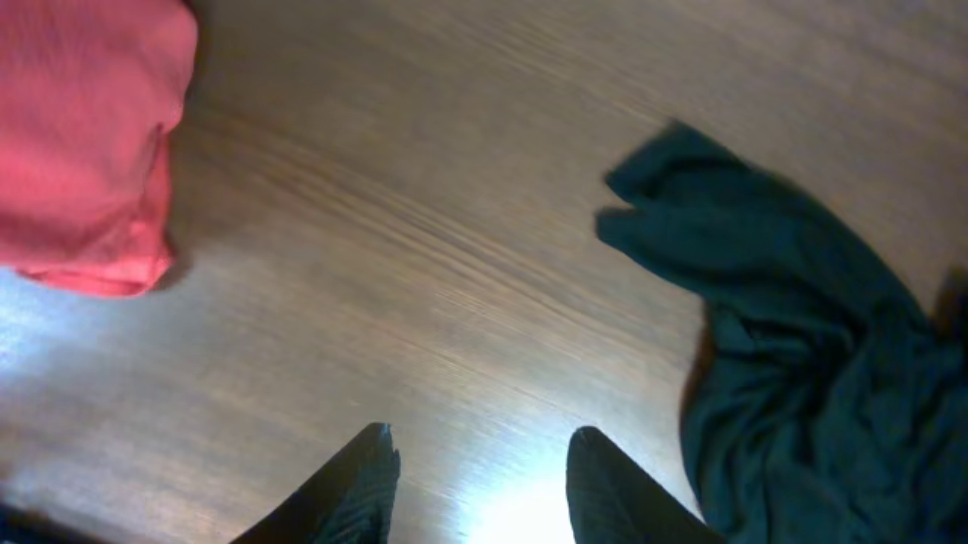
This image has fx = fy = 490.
Operator: Would lining up on the cloth @ (96, 53) mean heading right? Write 1 for yes and 0 for no.
Robot: 0
Operator: Relative to the gripper, is the fabric @ (825, 437) on the left? Write 1 for yes and 0 for no.
Robot: 0
Operator: How deep is the fabric @ (825, 437) relative to the fingertips, in the gripper's pointing direction, in m?
Robot: 0.222
Operator: Give the along-axis distance from the fingertip plane to the cloth @ (96, 53). Measure in m.
Robot: 0.250
